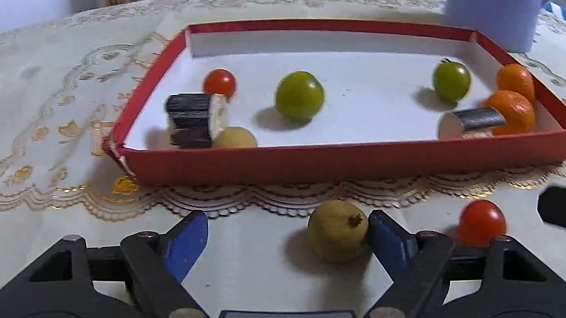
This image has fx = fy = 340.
1. Seen in the photo, is the red tomato located at (482, 221) positioned left or right of the red tray located at (375, 124)?
right
2. Which direction on screen, down or up, brings the red tray located at (375, 124) to the red tomato located at (482, 221)?
down
3. Which is it in the photo: is the yellow fruit located at (337, 225) up or down from the red tray located at (375, 124)?
down
4. Seen from the wrist camera, is moving the red tomato located at (482, 221) toward the yellow fruit located at (337, 225) a move to the right or to the left?
left
5. The yellow fruit located at (337, 225) is the goal; which way does the red tray located at (375, 124) move relative to the camera: farther or closer?
closer
6. Does the yellow fruit located at (337, 225) exceed the width that fits between gripper fingers opened to 4 centimetres? (Y/N)
N
7. does moving the red tomato located at (482, 221) to the red tray located at (375, 124) mean bringing it closer to the camera or farther from the camera?
farther
